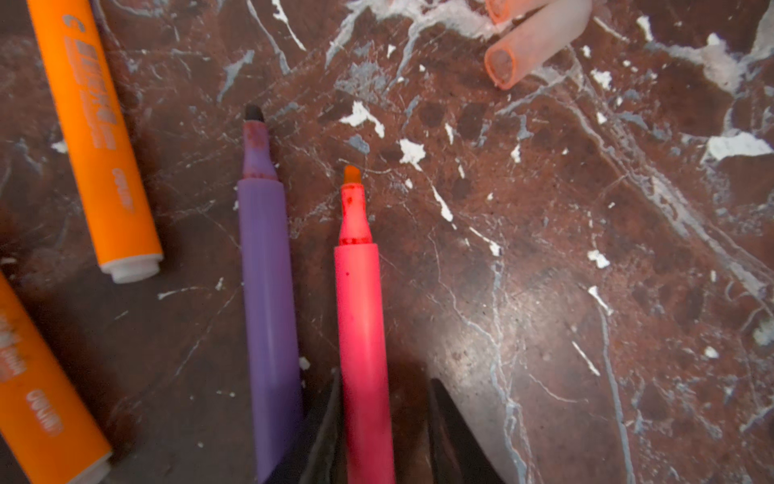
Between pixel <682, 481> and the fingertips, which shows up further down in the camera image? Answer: pixel <682, 481>
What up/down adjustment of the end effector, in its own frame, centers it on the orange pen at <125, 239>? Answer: up 2.0 inches
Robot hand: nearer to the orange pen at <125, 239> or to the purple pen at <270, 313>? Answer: the purple pen
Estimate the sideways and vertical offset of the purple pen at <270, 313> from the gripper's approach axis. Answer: left 1.4 inches, up 1.2 inches
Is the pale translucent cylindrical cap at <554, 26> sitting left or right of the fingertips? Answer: right
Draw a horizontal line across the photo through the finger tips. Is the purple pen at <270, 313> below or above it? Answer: above
